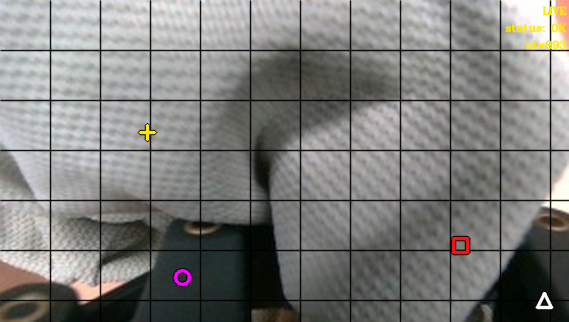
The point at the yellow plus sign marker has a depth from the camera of 0.07 metres.
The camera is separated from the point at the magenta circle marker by 0.07 metres.
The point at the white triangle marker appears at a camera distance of 0.06 metres.
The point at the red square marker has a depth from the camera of 0.06 metres.
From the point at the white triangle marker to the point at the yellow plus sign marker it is 0.07 metres.
